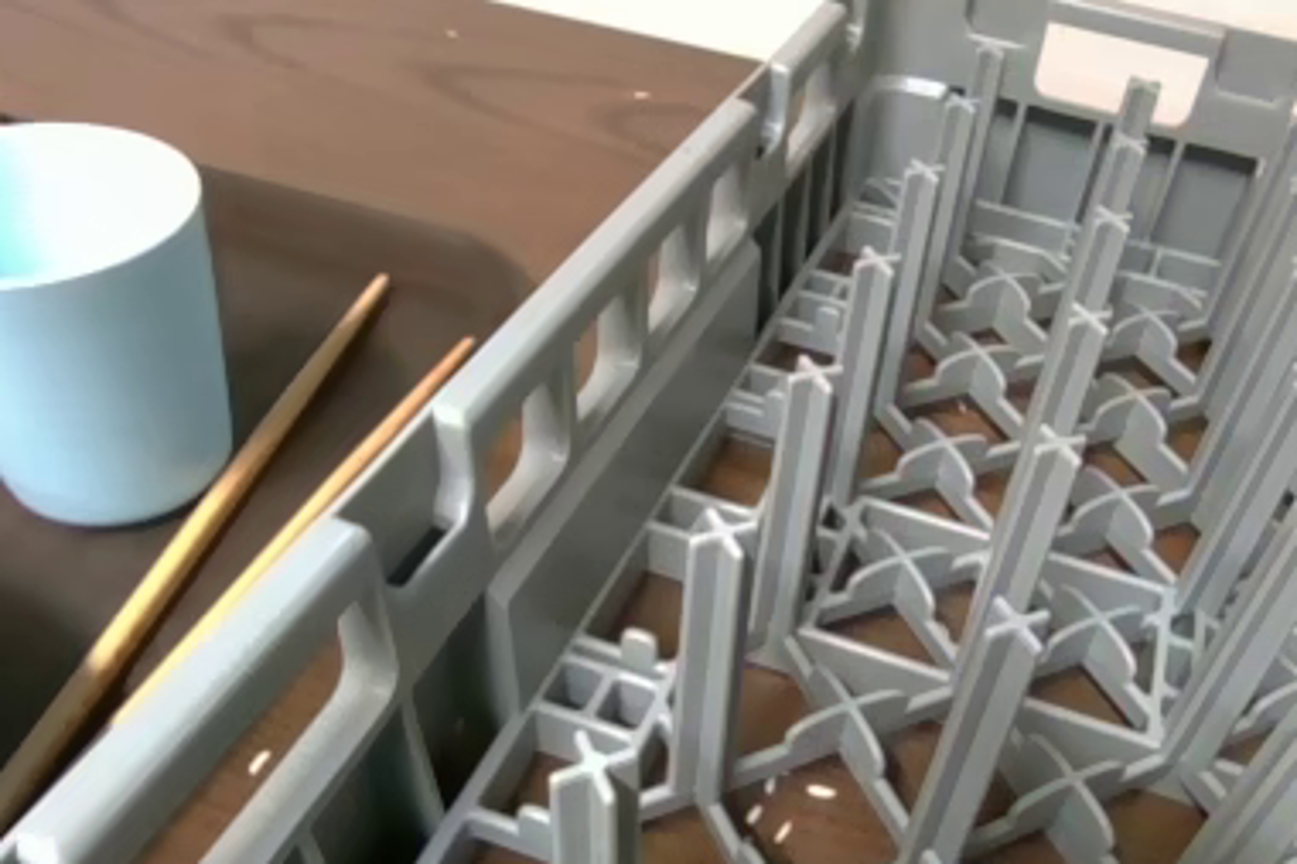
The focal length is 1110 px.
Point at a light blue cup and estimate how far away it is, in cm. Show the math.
Pixel: (22, 230)
Endpoints: (1, 129), (55, 518)
Span in pixels = sqrt((55 - 1)**2 + (518 - 129)**2) = 393 px
True span ~ 9.7 cm
Depth = focal length * true span / span in pixels = 1110 * 9.7 / 393 = 27.4 cm
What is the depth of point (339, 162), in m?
0.46
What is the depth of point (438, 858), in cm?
22.4
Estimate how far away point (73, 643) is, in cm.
26.7
